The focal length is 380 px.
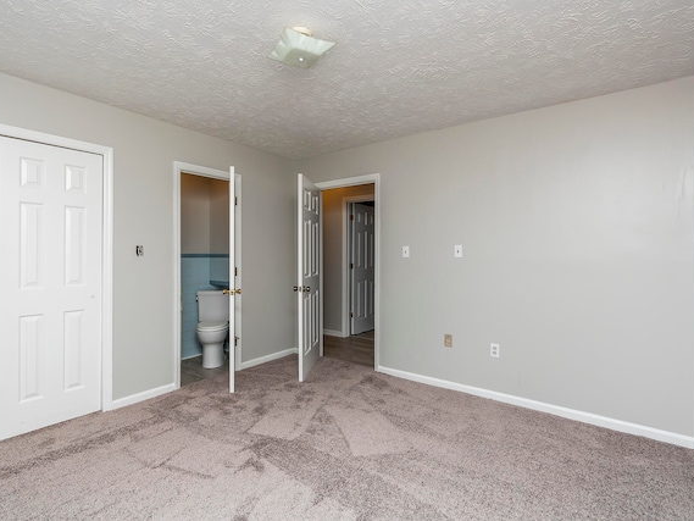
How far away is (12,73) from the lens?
238 centimetres

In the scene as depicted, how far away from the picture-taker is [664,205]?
252cm

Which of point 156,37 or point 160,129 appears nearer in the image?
point 156,37

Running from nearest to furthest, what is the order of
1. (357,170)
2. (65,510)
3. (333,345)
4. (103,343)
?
1. (65,510)
2. (103,343)
3. (357,170)
4. (333,345)

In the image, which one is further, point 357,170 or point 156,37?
point 357,170

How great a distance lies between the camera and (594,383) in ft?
9.05

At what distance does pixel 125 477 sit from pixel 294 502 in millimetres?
954

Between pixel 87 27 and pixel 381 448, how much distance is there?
111 inches

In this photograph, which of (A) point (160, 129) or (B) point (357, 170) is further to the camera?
(B) point (357, 170)

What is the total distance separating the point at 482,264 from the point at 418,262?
1.95 feet

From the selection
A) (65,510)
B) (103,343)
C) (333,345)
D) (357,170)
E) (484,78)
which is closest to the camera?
(65,510)

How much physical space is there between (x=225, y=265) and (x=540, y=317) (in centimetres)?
353

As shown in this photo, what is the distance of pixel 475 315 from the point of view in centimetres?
329

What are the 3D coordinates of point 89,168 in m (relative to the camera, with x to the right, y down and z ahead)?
(-1.93, -0.69, 2.81)

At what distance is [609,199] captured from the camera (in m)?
2.70

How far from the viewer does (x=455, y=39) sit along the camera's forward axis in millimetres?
2015

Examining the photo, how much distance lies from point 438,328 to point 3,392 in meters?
3.27

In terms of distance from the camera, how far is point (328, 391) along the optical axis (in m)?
3.33

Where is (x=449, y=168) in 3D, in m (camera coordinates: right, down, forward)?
(0.92, -0.82, 3.42)

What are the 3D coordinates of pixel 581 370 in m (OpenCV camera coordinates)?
(1.71, 0.80, 2.81)

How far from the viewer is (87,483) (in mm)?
1959

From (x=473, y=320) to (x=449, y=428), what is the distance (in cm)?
100

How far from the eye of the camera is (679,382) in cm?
248
